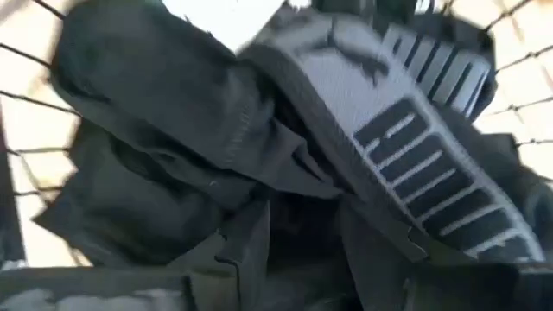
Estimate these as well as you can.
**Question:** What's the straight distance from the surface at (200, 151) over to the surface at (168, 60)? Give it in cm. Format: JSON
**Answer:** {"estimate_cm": 3.4}

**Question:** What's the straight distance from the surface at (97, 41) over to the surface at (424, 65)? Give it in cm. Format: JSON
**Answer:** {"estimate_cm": 13.8}

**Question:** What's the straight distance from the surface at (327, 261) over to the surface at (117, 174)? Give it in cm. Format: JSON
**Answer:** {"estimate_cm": 9.5}

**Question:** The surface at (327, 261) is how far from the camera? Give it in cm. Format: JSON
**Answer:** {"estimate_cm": 10.5}

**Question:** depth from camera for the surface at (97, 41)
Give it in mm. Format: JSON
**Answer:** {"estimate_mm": 101}

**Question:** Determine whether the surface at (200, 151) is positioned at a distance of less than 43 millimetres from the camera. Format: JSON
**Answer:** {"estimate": false}

